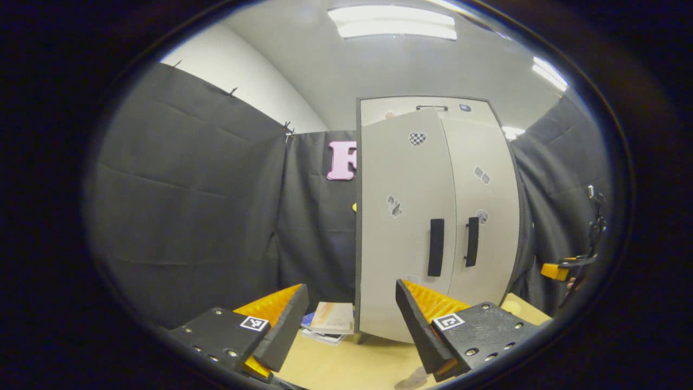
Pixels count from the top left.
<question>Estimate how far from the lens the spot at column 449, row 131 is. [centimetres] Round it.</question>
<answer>The camera is 46 centimetres from the spot at column 449, row 131.</answer>
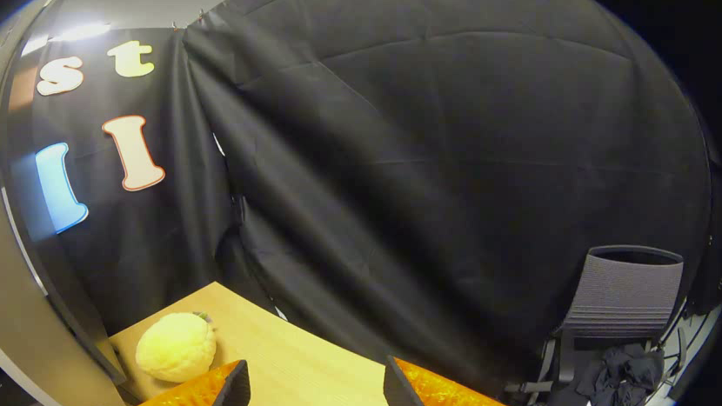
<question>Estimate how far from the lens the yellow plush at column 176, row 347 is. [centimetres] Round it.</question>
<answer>The camera is 36 centimetres from the yellow plush at column 176, row 347.</answer>
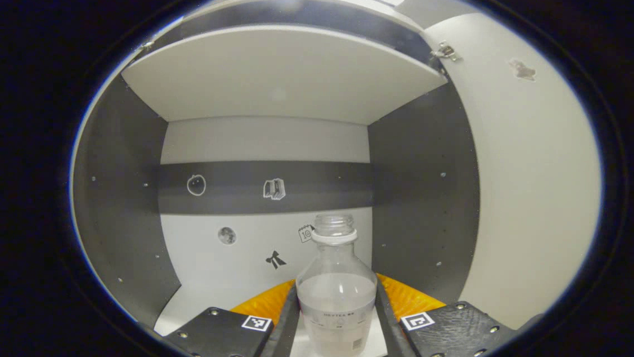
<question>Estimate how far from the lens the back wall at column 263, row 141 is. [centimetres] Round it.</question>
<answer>The camera is 36 centimetres from the back wall at column 263, row 141.</answer>
